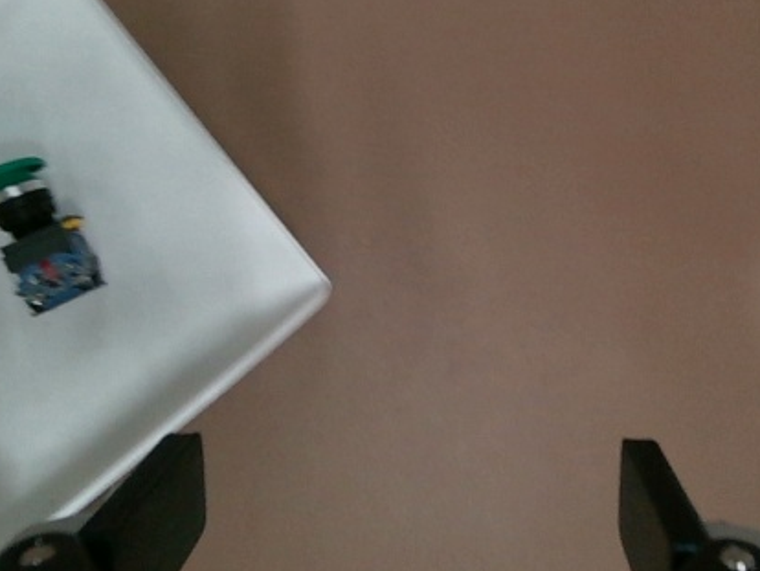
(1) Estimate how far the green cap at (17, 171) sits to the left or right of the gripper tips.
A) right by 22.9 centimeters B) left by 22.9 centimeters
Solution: B)
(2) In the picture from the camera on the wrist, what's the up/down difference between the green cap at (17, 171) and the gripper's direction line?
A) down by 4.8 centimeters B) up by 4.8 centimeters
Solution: B)
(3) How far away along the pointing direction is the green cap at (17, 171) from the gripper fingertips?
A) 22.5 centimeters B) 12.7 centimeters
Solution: A)
